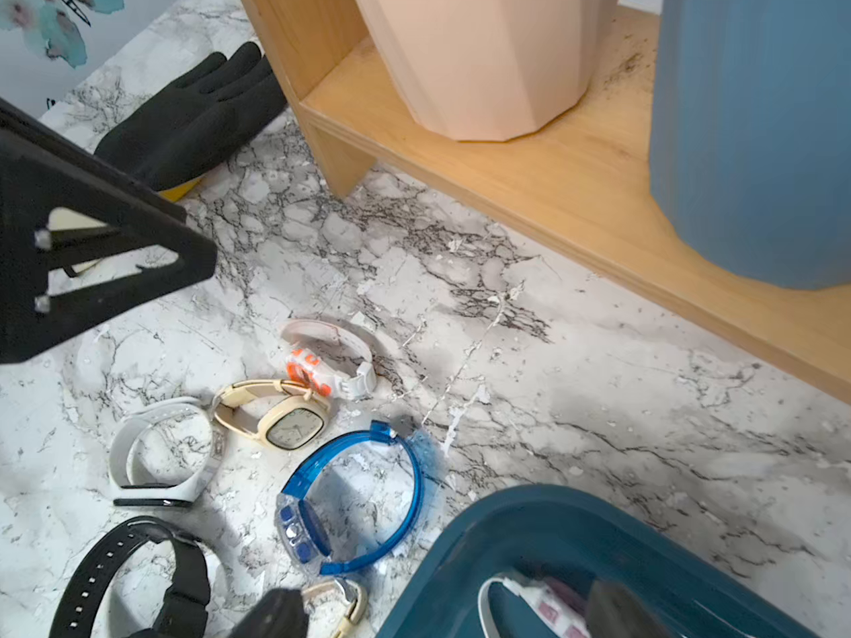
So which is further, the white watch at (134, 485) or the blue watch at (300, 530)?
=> the white watch
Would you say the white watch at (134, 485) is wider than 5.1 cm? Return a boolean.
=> true
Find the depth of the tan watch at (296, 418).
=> 25.3 cm
